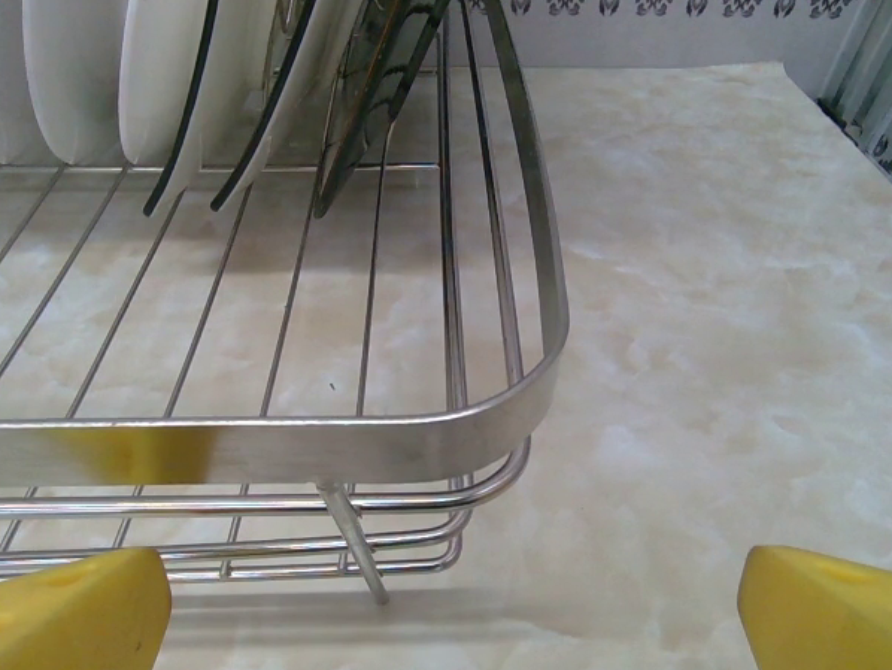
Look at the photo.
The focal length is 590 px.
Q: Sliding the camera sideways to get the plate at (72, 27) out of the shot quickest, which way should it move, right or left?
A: right
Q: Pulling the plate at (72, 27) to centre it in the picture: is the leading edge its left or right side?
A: right
